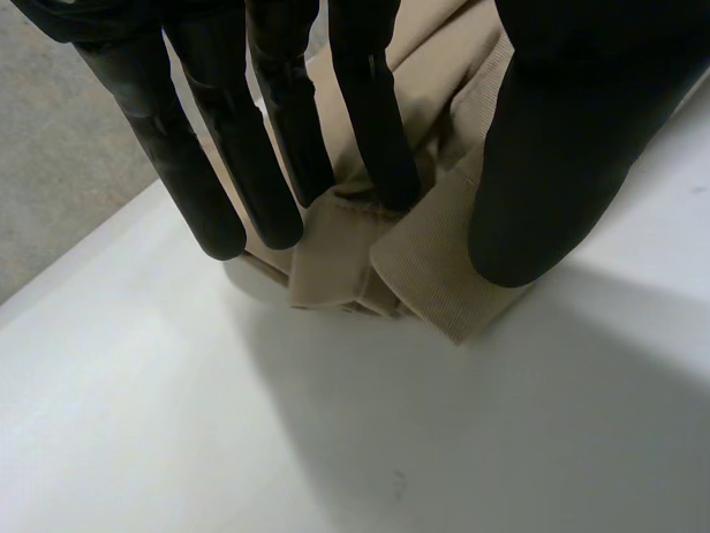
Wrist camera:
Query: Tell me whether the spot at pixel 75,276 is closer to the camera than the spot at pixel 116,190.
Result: yep
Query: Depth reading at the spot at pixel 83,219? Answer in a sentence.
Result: The z-distance from the camera to the spot at pixel 83,219 is 0.561 m.
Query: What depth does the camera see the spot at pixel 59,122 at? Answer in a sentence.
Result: The spot at pixel 59,122 has a depth from the camera of 0.519 m.
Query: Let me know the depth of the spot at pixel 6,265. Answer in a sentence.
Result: The spot at pixel 6,265 has a depth from the camera of 0.542 m.
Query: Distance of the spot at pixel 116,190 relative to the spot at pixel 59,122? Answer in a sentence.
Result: The actual distance between the spot at pixel 59,122 and the spot at pixel 116,190 is close to 0.096 m.
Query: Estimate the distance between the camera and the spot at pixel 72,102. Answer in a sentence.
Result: The distance between the lens and the spot at pixel 72,102 is 0.518 m.
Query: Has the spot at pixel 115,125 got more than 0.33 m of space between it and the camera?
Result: yep
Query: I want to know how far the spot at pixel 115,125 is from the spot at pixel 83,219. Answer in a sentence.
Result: From the spot at pixel 115,125 to the spot at pixel 83,219 it is 0.125 m.
